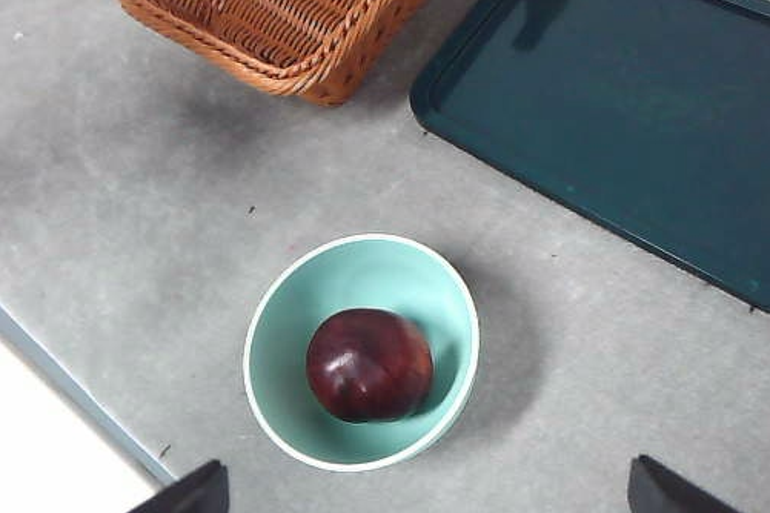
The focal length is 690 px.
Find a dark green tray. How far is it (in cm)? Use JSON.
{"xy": [663, 119], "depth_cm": 39.1}
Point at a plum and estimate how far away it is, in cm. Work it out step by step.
Position in the image: (368, 364)
Edge pixels: (306, 365), (432, 365)
Apparent size = 432 − 306 = 126 px
Physical size ≈ 6.4 cm
Distance = focal length × physical size / apparent size = 690 × 6.4 / 126 = 35.0 cm
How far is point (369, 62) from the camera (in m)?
0.45
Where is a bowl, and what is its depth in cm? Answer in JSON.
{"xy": [388, 274], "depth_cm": 37.6}
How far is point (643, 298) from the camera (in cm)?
36.3
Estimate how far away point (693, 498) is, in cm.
10.2
